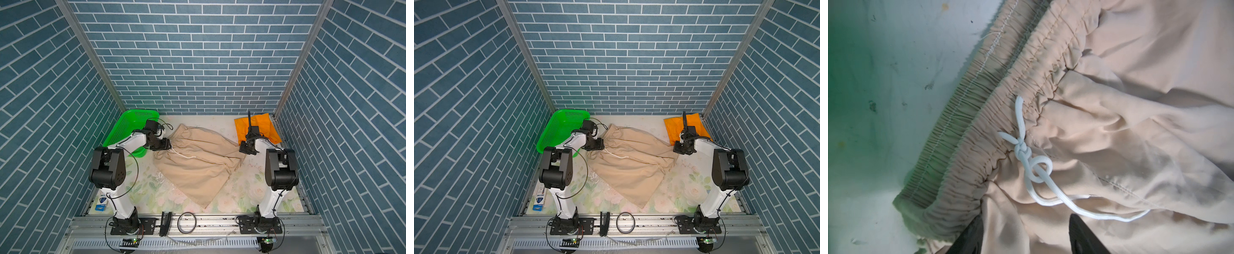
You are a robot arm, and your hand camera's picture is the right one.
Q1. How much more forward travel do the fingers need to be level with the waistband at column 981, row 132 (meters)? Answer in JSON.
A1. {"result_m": 0.040}

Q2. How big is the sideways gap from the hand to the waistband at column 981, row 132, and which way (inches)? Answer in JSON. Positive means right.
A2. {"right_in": -1.3}

